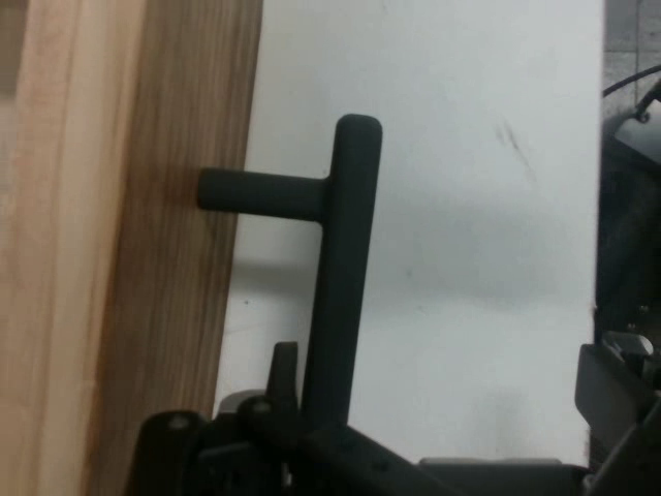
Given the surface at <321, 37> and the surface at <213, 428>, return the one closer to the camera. the surface at <213, 428>
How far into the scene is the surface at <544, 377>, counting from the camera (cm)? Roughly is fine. 25 centimetres
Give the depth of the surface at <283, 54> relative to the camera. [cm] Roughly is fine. 27 centimetres
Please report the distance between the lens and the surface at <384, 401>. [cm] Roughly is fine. 26 centimetres
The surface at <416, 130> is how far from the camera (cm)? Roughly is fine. 26 centimetres
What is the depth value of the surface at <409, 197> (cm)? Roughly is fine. 26 centimetres
